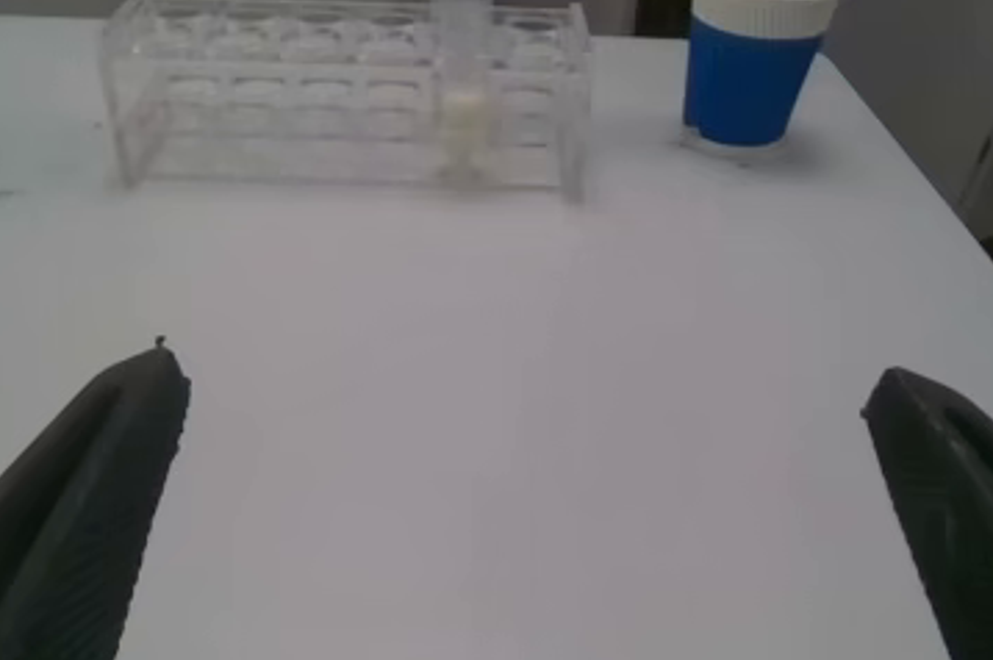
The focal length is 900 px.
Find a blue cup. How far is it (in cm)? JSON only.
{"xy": [764, 6], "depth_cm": 44.7}
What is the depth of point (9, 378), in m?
0.347
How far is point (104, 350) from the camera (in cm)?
36.3
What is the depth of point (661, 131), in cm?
52.9
